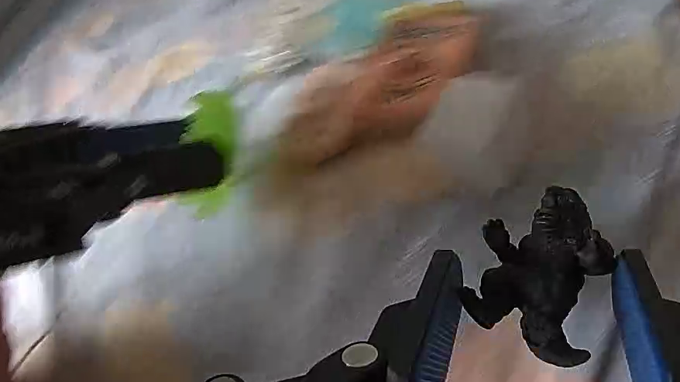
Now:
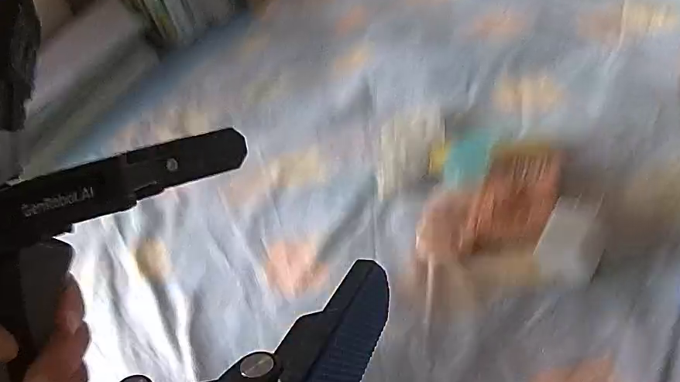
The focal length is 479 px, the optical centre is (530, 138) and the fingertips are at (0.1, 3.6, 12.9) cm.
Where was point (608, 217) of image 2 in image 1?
[538, 99]
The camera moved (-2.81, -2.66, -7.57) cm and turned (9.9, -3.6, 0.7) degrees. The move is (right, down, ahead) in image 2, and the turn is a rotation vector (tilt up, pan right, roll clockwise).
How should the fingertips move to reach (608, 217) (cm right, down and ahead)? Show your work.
Match in image 1: (538, 99)
Lens distortion: small
Corrected for the turn = (538, 99) rotated by (-9.9, 3.6, -0.7) degrees = (568, 182)
Parallax in x = 568 - 608 = -40 px
Pixels from centre = 568 - 530 = 38 px
Depth = (focal length * move right - pixels from centre * move ahead) / parallax = (479 * (-2.81) - 38 * (-7.57)) / (-40) = (-1345.99 - (-287.66)) / (-40) = -1058.33 / (-40) = 26.5 cm
Right of the camera: about 4.4 cm
Down from the camera: about 4.5 cm
From the fingertips = (right, down, depth) - fingertips = (4.4, 4.5, 26.5) - (0.1, 3.6, 12.9) = (4.3, 0.9, 13.6) cm
If I closed now, would that point be between the fingertips? no
